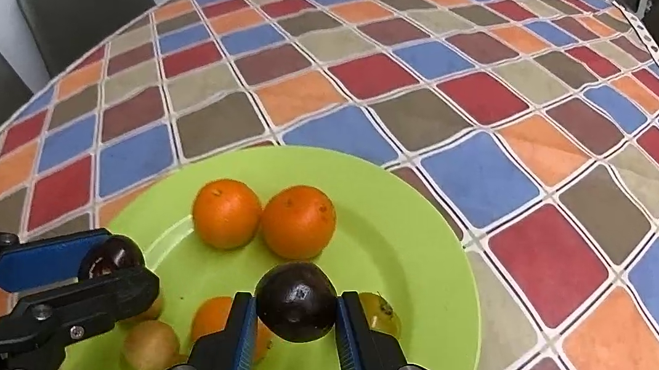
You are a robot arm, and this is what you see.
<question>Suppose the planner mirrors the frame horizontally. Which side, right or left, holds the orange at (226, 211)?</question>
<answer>Right</answer>
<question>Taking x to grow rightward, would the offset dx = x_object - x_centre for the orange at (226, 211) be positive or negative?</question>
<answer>Negative</answer>
